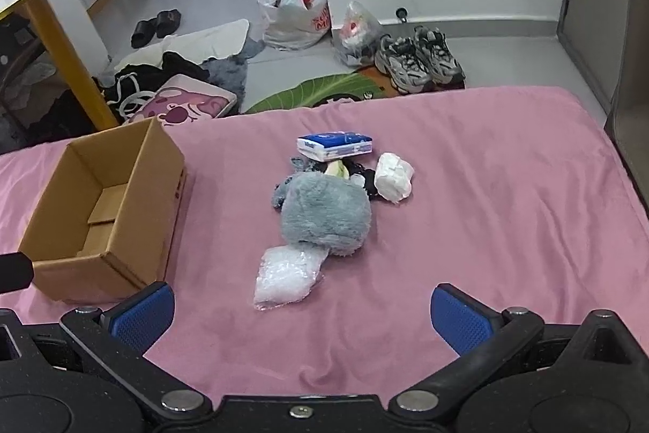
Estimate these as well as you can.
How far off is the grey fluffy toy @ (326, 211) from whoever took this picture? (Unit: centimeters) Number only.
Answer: 33.6
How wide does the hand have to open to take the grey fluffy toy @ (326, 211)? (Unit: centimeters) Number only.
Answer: 6.0
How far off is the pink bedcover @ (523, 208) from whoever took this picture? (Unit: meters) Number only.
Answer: 0.355
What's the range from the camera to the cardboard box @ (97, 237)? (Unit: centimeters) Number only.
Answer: 46.2
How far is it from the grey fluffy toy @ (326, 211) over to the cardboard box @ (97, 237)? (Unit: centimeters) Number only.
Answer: 31.2
